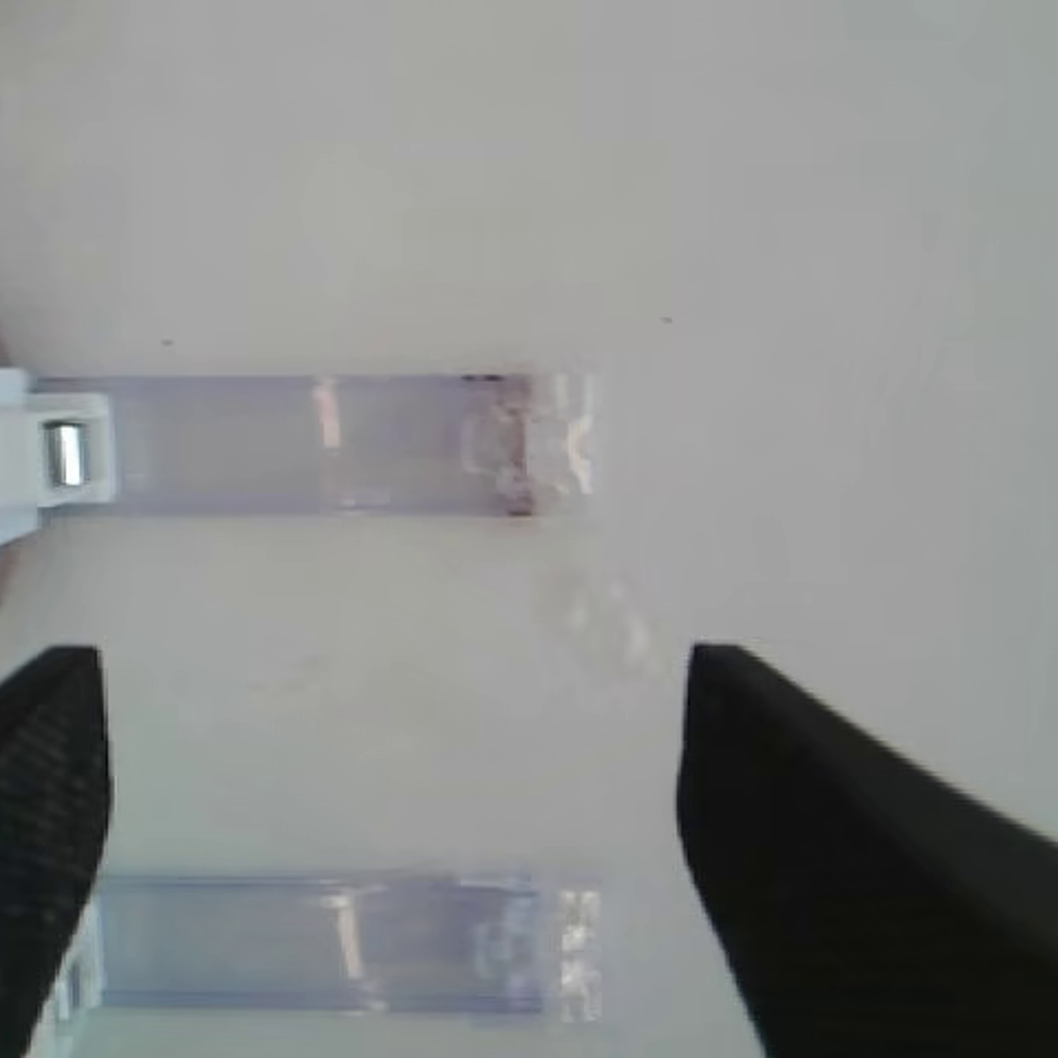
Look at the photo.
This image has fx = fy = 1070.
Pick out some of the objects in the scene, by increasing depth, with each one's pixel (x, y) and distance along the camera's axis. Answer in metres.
- clear plastic strip: [320, 444]; 0.260 m
- clear plastic strip: [369, 944]; 0.273 m

